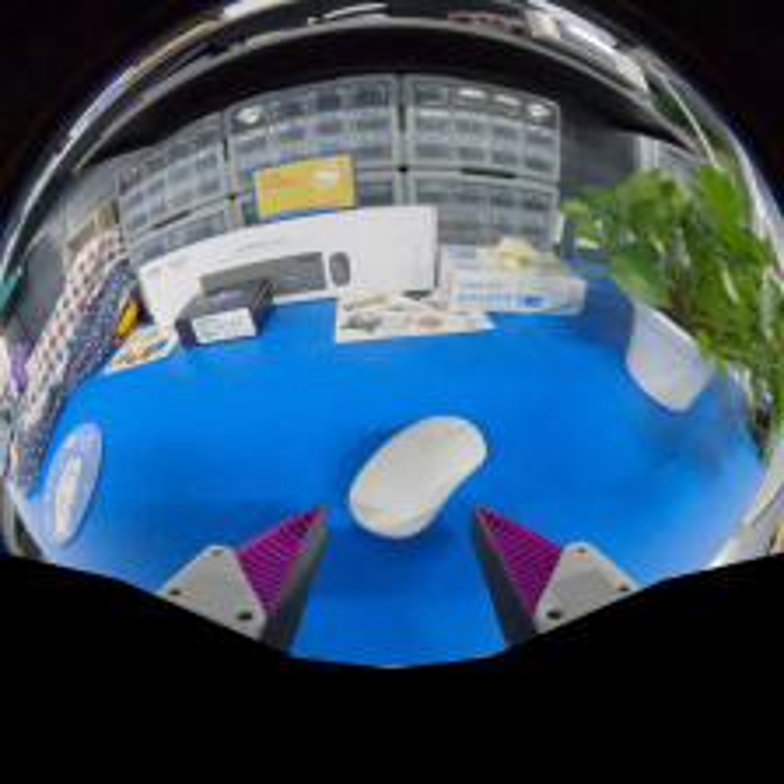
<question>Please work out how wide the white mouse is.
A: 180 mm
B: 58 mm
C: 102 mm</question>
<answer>B</answer>
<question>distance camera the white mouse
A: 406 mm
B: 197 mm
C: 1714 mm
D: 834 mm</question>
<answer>B</answer>
